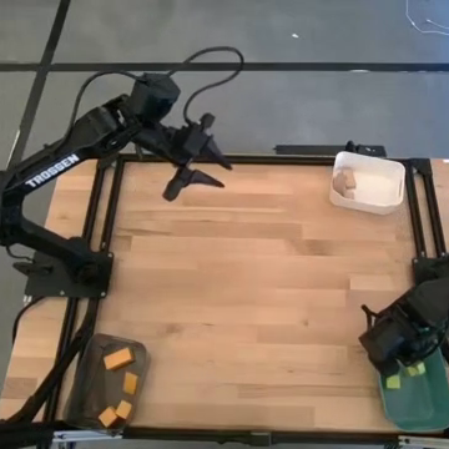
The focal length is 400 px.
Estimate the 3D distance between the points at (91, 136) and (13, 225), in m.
0.204
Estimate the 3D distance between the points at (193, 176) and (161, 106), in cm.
13.3
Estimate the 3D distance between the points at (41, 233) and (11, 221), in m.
0.123
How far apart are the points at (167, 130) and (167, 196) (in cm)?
12.0
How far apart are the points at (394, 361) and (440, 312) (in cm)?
18.1
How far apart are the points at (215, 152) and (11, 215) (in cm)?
36.7
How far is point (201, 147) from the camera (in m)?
0.777
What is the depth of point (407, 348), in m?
0.800
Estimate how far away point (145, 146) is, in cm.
72.3
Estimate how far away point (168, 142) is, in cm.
71.7
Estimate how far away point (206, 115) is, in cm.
75.5
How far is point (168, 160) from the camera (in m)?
0.741
